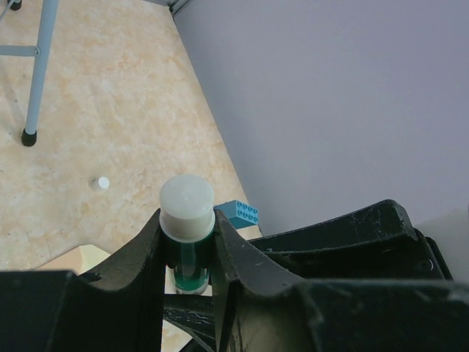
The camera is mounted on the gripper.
**Question:** How wide does the hand have to open to take the green glue stick seen at (185,194), in mm?
**Answer:** About 17 millimetres.

**Question:** Depth of the green glue stick seen at (185,194) from the viewer, in mm?
**Answer:** About 105 millimetres.

